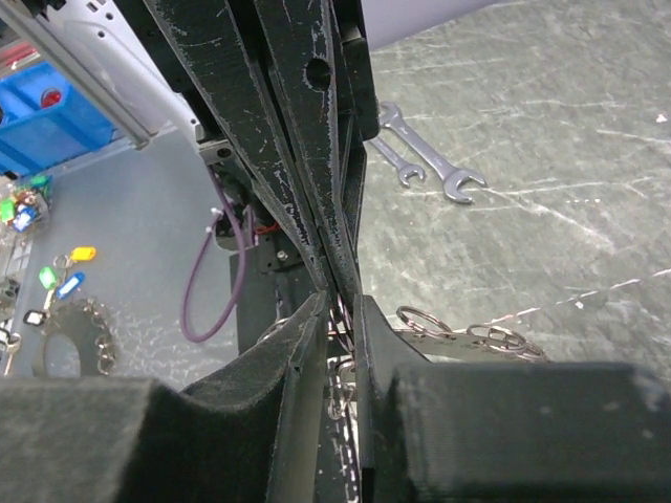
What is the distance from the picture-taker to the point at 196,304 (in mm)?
604

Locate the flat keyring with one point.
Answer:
(472, 341)

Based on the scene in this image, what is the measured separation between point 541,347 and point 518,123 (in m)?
0.30

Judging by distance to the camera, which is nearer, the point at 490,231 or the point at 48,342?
the point at 490,231

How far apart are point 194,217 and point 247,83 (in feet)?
1.90

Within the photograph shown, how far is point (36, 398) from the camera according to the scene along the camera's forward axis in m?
0.03

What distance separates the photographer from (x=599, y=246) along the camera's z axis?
463 millimetres

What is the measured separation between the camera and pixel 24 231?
2.604 feet

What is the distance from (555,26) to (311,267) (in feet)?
2.19

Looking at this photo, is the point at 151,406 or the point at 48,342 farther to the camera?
the point at 48,342

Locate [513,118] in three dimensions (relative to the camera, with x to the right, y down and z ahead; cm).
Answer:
(23.3, -17.4, 58.2)

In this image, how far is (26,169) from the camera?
89.2 cm

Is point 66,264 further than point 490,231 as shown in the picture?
Yes

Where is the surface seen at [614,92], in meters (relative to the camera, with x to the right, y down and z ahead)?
(0.350, -0.199, 0.548)

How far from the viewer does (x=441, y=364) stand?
3.4 cm

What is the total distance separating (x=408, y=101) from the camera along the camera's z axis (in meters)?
0.66

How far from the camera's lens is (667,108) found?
0.51 m

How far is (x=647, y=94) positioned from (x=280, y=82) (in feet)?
1.89
